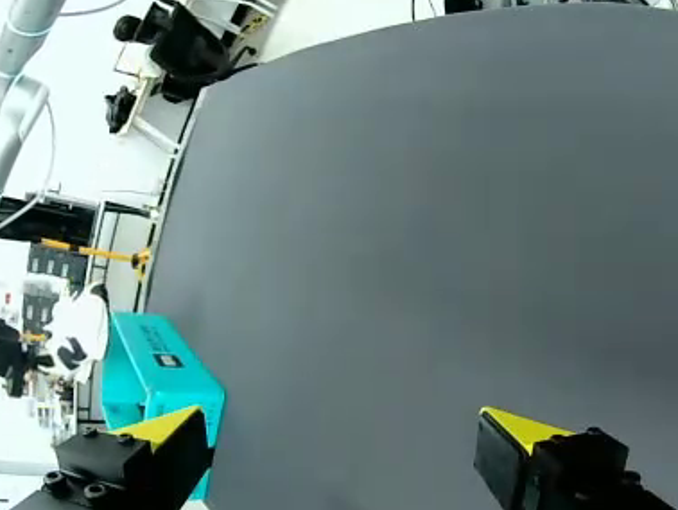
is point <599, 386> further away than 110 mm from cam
Yes
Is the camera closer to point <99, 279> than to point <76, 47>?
No
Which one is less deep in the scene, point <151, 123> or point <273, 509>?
Point <273, 509>
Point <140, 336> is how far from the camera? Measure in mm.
747 mm
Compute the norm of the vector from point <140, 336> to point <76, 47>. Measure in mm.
2941 mm
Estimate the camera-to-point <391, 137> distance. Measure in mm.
490 mm
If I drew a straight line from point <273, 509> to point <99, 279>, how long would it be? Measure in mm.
3202 mm
